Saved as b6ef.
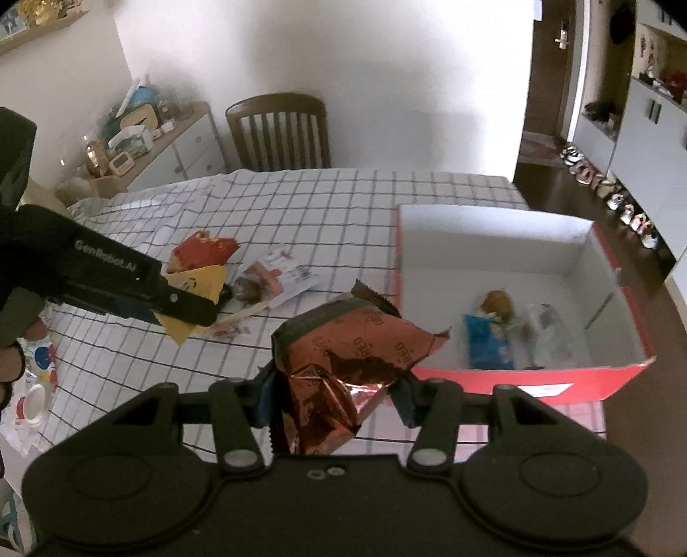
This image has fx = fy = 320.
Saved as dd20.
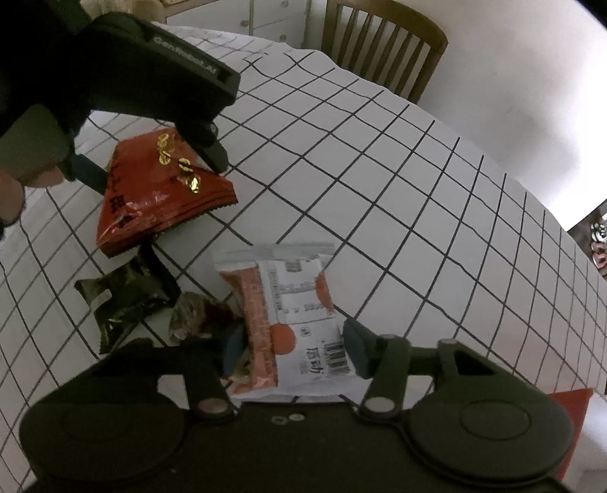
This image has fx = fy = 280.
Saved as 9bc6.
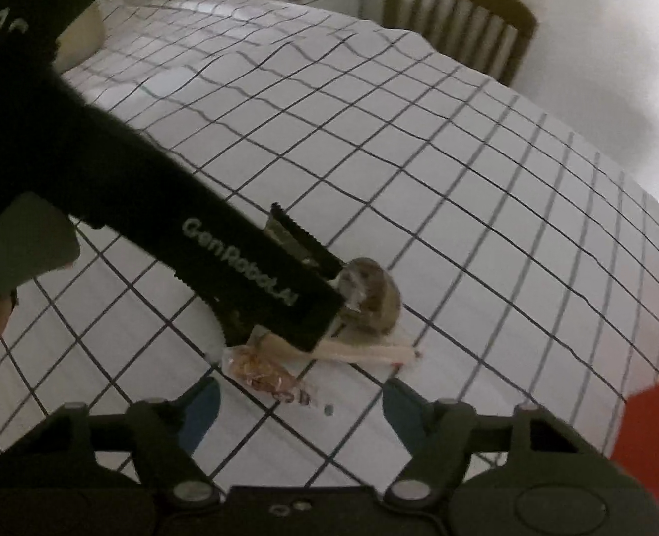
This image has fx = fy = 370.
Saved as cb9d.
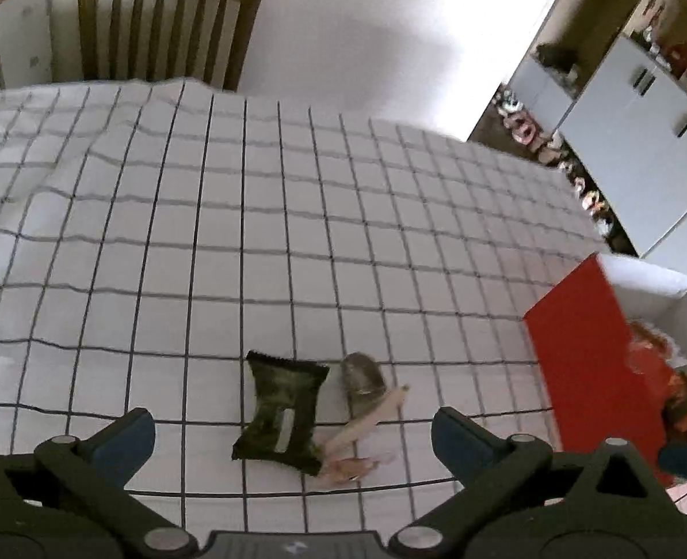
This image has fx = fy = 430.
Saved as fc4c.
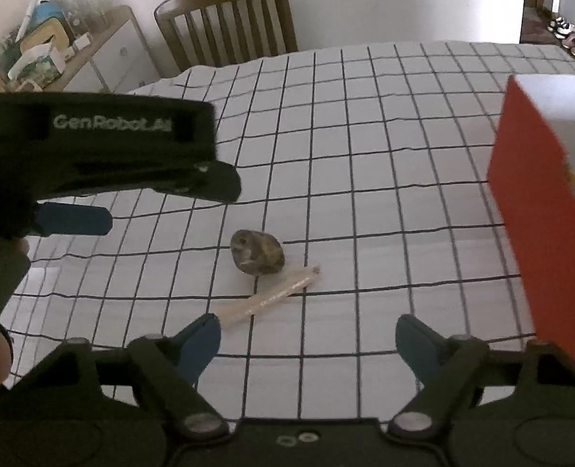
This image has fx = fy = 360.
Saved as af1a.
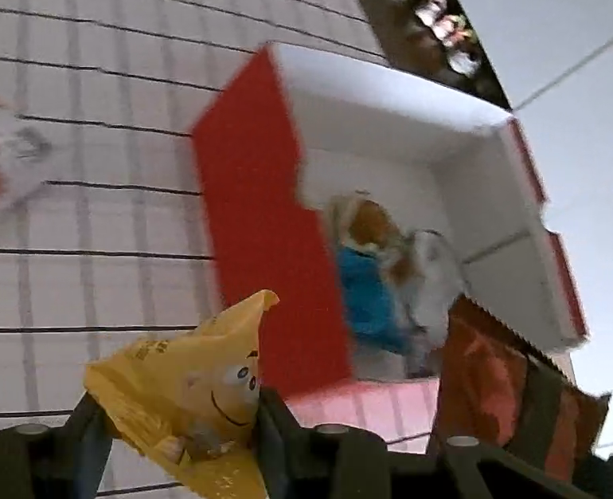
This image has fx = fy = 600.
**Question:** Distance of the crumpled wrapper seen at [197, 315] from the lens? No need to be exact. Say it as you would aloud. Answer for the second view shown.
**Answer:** Six inches.

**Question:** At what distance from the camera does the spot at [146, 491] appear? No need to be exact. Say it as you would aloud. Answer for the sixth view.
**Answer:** Twelve inches.

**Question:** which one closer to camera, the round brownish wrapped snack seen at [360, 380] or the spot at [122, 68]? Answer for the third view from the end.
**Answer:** The round brownish wrapped snack seen at [360, 380].

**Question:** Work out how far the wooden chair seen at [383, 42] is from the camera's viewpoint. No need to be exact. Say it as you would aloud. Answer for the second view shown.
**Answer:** Twenty-six inches.

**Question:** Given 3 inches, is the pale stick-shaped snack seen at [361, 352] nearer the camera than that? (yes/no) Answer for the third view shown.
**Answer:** No.

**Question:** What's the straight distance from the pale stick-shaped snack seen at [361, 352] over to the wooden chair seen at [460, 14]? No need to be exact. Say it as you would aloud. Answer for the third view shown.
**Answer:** Thirty-eight inches.

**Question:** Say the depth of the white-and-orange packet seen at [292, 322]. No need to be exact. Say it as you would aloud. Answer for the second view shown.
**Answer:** Six inches.

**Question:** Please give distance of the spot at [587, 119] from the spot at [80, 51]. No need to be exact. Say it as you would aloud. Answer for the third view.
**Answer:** Forty-four inches.

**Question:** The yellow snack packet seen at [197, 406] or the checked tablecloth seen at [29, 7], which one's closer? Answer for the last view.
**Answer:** The yellow snack packet.

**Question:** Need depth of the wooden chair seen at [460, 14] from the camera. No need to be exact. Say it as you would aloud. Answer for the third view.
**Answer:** Thirty inches.

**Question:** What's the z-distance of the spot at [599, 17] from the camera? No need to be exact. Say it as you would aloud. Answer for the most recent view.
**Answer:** Sixty-eight inches.

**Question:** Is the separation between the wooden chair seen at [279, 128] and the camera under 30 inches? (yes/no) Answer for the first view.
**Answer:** No.

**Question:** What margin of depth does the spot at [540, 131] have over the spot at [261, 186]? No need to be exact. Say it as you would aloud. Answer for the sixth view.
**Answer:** Sixty-four inches.

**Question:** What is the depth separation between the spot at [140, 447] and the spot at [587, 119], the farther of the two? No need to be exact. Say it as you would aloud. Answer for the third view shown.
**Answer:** Twenty-eight inches.

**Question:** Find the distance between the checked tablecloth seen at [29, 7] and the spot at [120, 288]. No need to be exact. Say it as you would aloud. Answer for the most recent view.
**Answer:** Nine inches.

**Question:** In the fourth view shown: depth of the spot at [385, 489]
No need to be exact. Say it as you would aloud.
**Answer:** Ten inches.

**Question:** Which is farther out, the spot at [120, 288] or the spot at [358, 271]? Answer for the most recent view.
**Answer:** The spot at [358, 271].

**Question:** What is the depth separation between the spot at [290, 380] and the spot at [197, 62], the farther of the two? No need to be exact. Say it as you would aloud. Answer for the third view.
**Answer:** Seven inches.

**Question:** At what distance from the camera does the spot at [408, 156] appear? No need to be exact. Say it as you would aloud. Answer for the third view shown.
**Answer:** Eleven inches.

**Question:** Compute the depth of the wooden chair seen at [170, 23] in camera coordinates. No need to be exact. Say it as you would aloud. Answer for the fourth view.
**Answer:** Thirty-two inches.

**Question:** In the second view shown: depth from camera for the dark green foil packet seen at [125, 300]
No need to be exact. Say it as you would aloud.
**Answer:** Six inches.

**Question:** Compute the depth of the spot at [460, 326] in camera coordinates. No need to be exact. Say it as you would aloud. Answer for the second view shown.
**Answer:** Seven inches.

